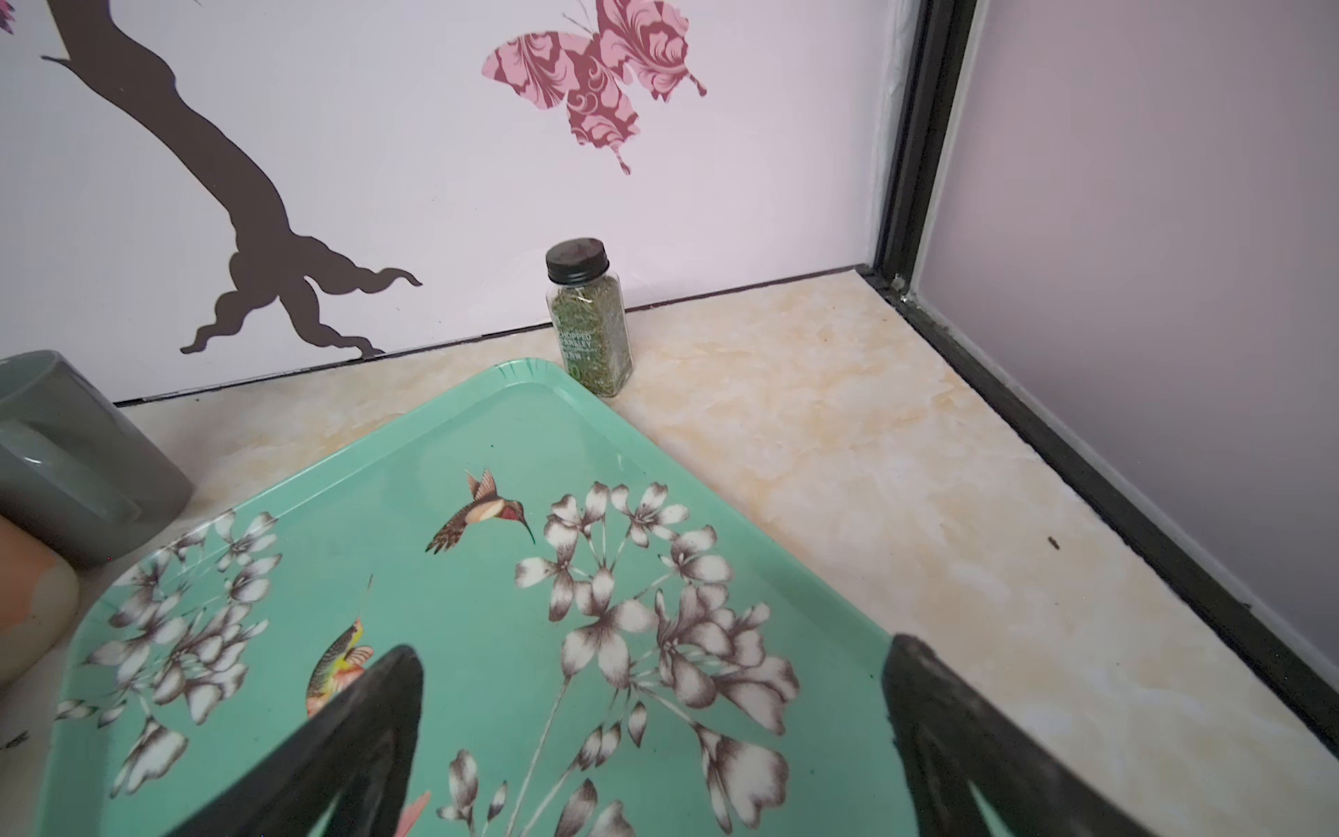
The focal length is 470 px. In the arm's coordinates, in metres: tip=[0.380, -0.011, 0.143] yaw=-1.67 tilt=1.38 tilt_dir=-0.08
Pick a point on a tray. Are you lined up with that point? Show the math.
Tray: at (653, 695)
Where the gripper would land if it went straight down: below the image
Error right in the image ≈ -0.015 m
Error up in the image ≈ 0.046 m
Image right, in the arm's axes = (cos(yaw), sin(yaw)) = (cos(-1.67), sin(-1.67)) = (-0.099, -0.995)
Image up, in the arm's axes = (-sin(yaw), cos(yaw)) = (0.995, -0.099)
Move = error right × image right + error up × image up = -0.015 × (-0.099, -0.995) + 0.046 × (0.995, -0.099) = (0.047, 0.010) m
Target = tip + move = (0.380, -0.011) + (0.047, 0.010) = (0.427, -0.001) m
Distance to move = √(0.047² + 0.010²) = 0.048 m
Lined up (within 0.02 m)? 0.048 ≥ 0.02, so no
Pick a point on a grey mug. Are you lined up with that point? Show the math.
Grey mug: at (95, 489)
Where the gripper would land if it went straight down: below the image
Error right in the image ≈ -0.353 m
Error up in the image ≈ 0.158 m
Image right, in the arm's axes = (cos(yaw), sin(yaw)) = (cos(-1.67), sin(-1.67)) = (-0.099, -0.995)
Image up, in the arm's axes = (-sin(yaw), cos(yaw)) = (0.995, -0.099)
Move = error right × image right + error up × image up = -0.353 × (-0.099, -0.995) + 0.158 × (0.995, -0.099) = (0.192, 0.336) m
Target = tip + move = (0.380, -0.011) + (0.192, 0.336) = (0.572, 0.325) m
Distance to move = √(0.192² + 0.336²) = 0.387 m
Lined up (within 0.02 m)? 0.387 ≥ 0.02, so no
